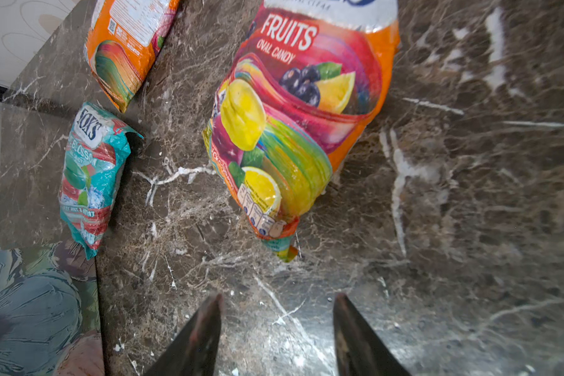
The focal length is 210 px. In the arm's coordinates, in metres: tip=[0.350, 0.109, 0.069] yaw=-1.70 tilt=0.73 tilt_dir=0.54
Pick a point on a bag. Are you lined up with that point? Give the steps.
Bag: pixel (131, 24)
Spot straight below the gripper: (315, 270)
Offset right in the picture ≈ -0.183 m
Offset up in the picture ≈ 0.218 m
Picture right, in the arm's axes = (cos(yaw), sin(yaw)) = (cos(-1.70), sin(-1.70)) = (-0.129, -0.992)
Picture up, in the arm's axes = (-sin(yaw), cos(yaw)) = (0.992, -0.129)
Move = offset right * picture right + offset up * picture up = -0.183 * (-0.129, -0.992) + 0.218 * (0.992, -0.129) = (0.240, 0.153) m
New position = tip + move = (0.350, 0.109) + (0.240, 0.153) = (0.590, 0.262) m
Distance to move = sqrt(0.240^2 + 0.153^2) = 0.285 m
Lined up (within 0.02 m)? 0.285 >= 0.02, so no
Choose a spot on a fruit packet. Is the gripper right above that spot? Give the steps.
Fruit packet: pixel (300, 94)
Spot straight below the gripper: (315, 270)
Offset right in the picture ≈ 0.014 m, ignoring height (the point only appears left of the landing spot because of the viewpoint)
Offset up in the picture ≈ 0.089 m
Picture right, in the arm's axes = (cos(yaw), sin(yaw)) = (cos(-1.70), sin(-1.70)) = (-0.129, -0.992)
Picture up, in the arm's axes = (-sin(yaw), cos(yaw)) = (0.992, -0.129)
Move = offset right * picture right + offset up * picture up = 0.014 * (-0.129, -0.992) + 0.089 * (0.992, -0.129) = (0.086, -0.025) m
New position = tip + move = (0.350, 0.109) + (0.086, -0.025) = (0.436, 0.084) m
Distance to move = sqrt(0.086^2 + (-0.025)^2) = 0.090 m
Lined up (within 0.02 m)? 0.090 >= 0.02, so no
